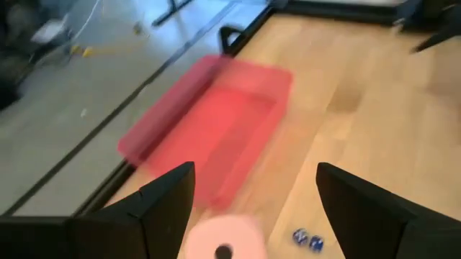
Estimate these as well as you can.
the pink die @ x=219, y=243 L-R distance from jaws:
Left: 0.02 m.
the pink die @ x=219, y=243 depth estimate:
0.22 m.
gripper-frame up/down to the pink die @ x=219, y=243:
Down: 0.12 m.
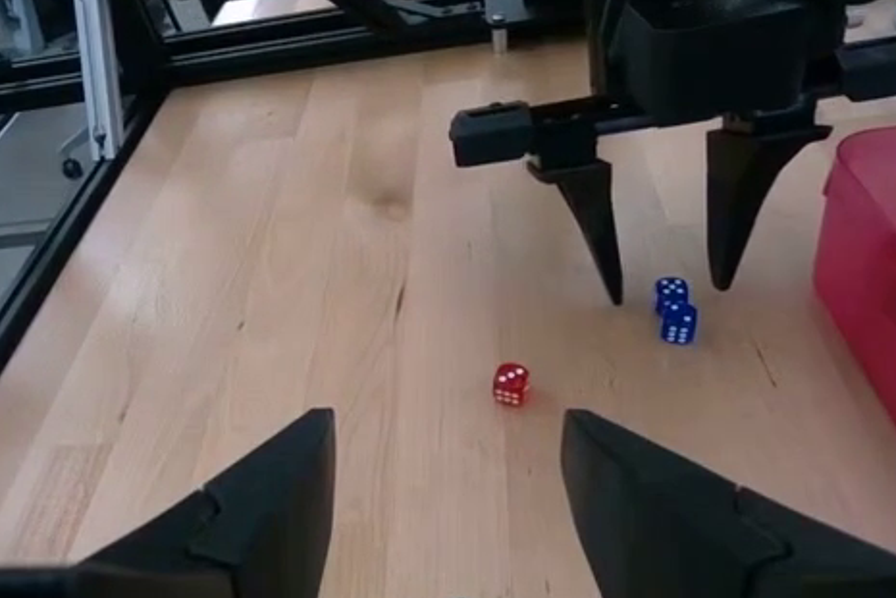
the tiny red die @ x=511, y=384 L-R distance from jaws:
Right: 0.04 m.
the tiny red die @ x=511, y=384 depth estimate:
0.27 m.
